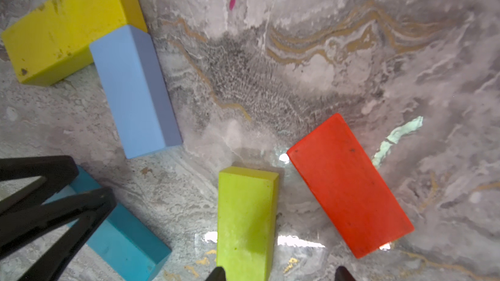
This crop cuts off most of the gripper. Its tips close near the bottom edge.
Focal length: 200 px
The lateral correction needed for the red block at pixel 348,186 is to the right.
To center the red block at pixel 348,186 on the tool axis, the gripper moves 32 millimetres to the right and 37 millimetres up.
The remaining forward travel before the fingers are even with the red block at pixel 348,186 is 17 millimetres.
